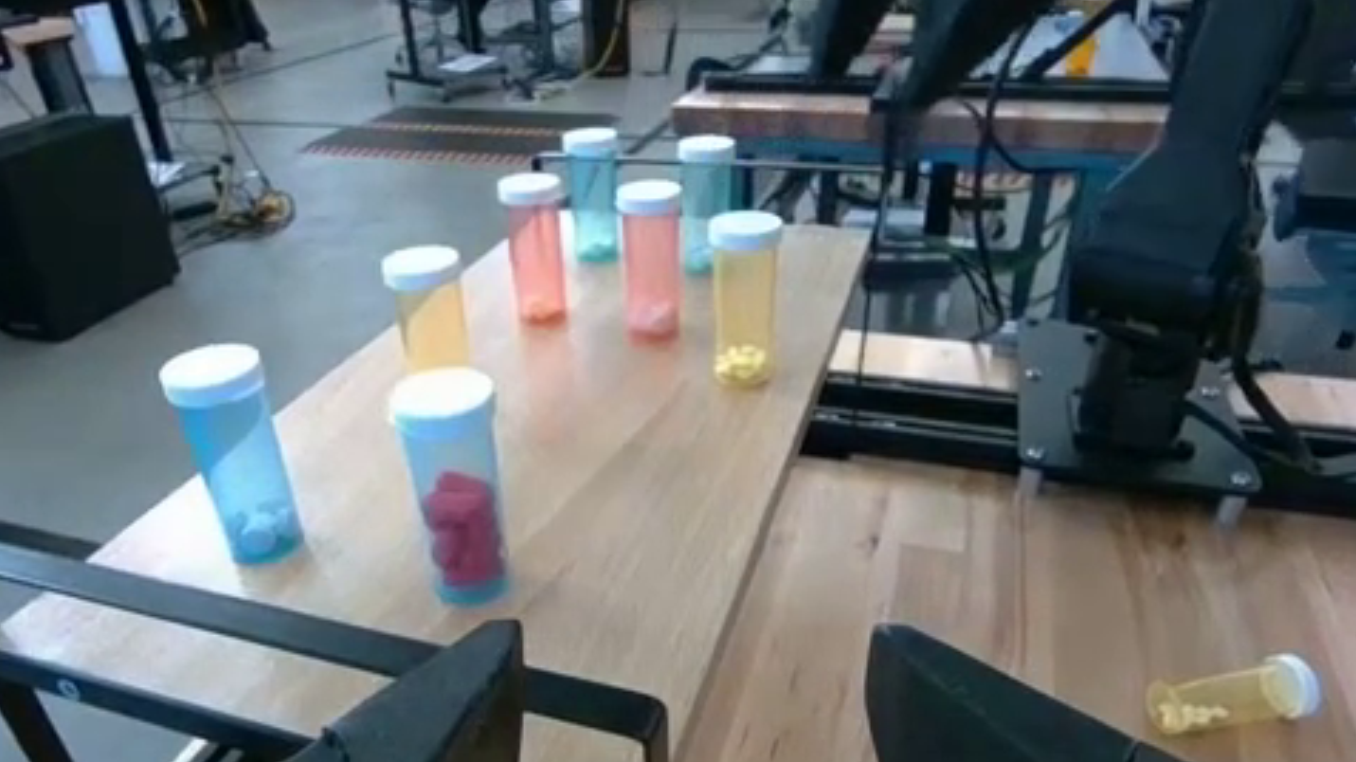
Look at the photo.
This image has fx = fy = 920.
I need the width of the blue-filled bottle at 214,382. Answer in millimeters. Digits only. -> 22
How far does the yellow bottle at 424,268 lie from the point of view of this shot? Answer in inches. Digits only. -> 12
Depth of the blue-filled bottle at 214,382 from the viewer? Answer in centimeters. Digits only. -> 24
